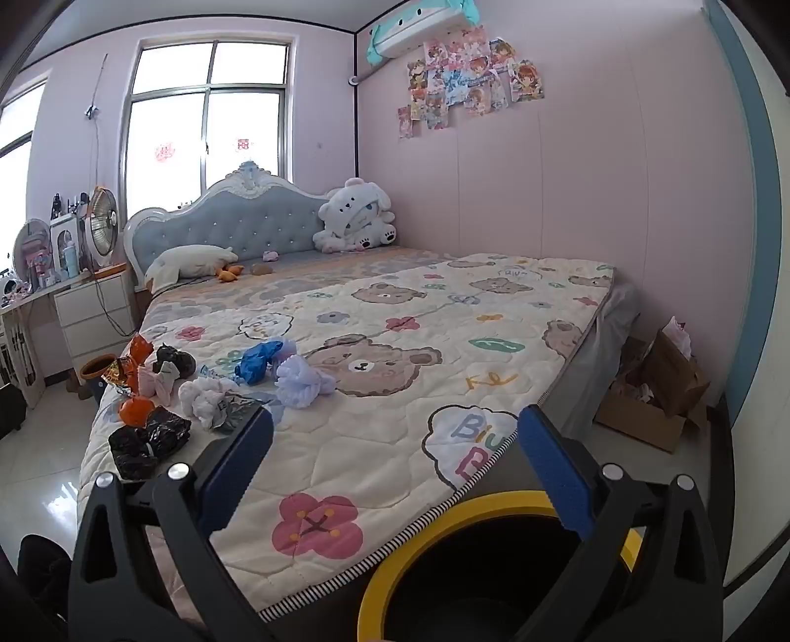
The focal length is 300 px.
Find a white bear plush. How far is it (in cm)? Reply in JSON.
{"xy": [358, 217], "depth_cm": 227.3}
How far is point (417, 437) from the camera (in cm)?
33.9
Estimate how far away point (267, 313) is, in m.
0.800
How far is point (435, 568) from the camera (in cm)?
23.7
